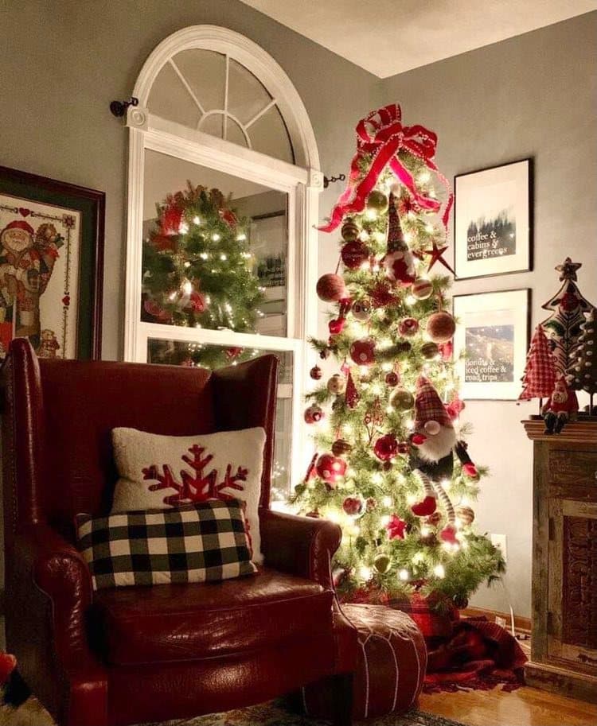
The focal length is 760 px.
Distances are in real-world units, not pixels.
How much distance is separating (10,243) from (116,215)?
51 cm

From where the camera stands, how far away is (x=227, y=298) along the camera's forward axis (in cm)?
367

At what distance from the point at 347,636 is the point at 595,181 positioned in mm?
2410

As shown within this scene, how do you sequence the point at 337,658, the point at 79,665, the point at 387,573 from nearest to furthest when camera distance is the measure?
the point at 79,665, the point at 337,658, the point at 387,573

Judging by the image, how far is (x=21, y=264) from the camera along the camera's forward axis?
9.34 ft

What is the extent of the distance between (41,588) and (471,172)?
3.04 metres

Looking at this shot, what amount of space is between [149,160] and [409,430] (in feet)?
5.40

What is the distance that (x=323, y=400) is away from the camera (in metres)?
3.28

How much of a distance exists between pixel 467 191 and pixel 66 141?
2.04 meters

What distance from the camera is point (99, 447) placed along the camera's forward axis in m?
2.48

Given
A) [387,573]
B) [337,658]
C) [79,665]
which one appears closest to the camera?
[79,665]

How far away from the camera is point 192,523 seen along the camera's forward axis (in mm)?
2242

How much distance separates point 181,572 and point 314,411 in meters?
1.23

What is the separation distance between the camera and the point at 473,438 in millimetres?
3910

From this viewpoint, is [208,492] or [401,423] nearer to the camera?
[208,492]

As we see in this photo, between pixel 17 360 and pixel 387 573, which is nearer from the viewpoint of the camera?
pixel 17 360

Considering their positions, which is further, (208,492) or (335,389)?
(335,389)

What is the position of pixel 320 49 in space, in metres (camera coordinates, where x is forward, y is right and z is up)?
(4.06, 0.12, 1.67)

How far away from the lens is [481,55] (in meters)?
3.98

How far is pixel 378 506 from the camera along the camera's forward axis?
10.3ft

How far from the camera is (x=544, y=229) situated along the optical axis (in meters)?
3.68

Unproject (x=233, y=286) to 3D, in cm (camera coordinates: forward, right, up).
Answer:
(369, -31, 37)

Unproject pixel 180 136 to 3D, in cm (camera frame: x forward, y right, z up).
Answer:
(343, -53, 102)
